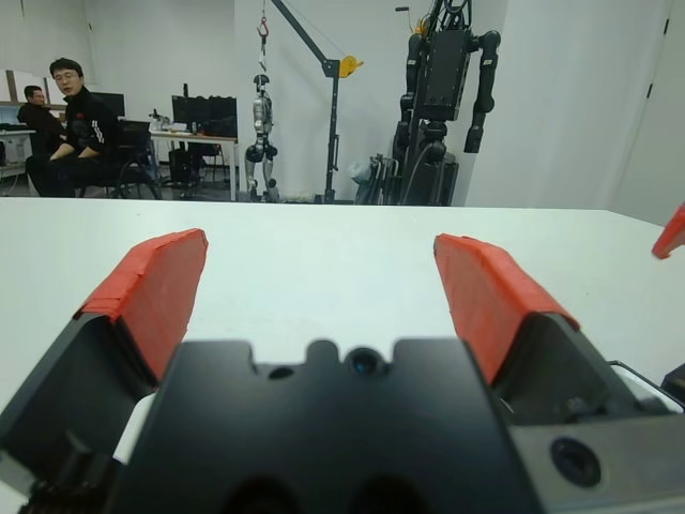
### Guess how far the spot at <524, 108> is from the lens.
About 2.4 m

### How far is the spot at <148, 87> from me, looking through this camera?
About 3.1 m

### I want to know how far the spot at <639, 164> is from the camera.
About 2.5 m

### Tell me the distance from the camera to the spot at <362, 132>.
About 2.6 m

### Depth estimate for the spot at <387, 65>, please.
About 2.4 m

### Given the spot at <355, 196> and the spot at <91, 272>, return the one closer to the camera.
The spot at <91, 272>

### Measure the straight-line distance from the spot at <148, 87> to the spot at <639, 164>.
About 4.3 m

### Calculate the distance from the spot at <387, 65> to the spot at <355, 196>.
About 1.0 m

